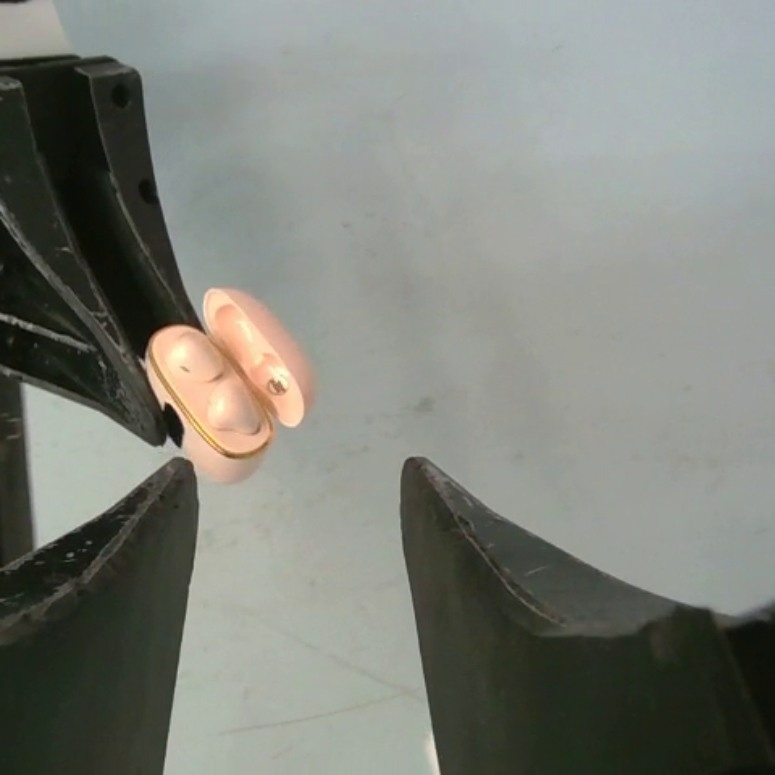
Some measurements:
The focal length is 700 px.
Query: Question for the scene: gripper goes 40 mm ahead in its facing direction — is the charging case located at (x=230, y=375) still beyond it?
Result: yes
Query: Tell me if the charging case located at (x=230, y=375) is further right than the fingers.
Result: no
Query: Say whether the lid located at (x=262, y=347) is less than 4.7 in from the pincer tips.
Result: yes
